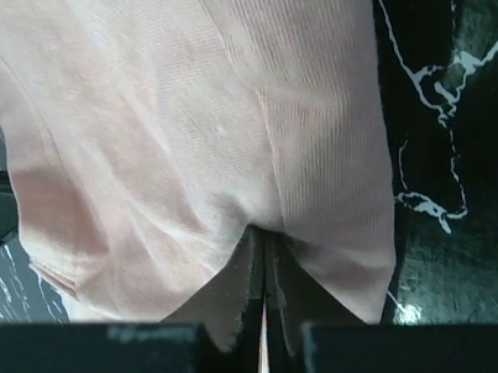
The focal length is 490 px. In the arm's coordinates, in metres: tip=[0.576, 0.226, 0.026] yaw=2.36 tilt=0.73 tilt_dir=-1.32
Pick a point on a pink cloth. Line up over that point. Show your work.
Pink cloth: at (161, 32)
Going straight down, the gripper lands at: (285, 219)
Gap right in the image ~ -0.020 m
Gap up in the image ~ 0.063 m
Image right, in the arm's axes = (cos(yaw), sin(yaw)) = (cos(2.36), sin(2.36)) = (-0.710, 0.704)
Image up, in the arm's axes = (-sin(yaw), cos(yaw)) = (-0.704, -0.710)
Move = gap right * image right + gap up * image up = -0.020 * (-0.710, 0.704) + 0.063 * (-0.704, -0.710) = (-0.030, -0.059) m
New position = tip + move = (0.576, 0.226) + (-0.030, -0.059) = (0.546, 0.167) m
Distance to move = sqrt((-0.030)**2 + (-0.059)**2) = 0.066 m
Already lined up (within 0.02 m)? 0.066 >= 0.02, so no
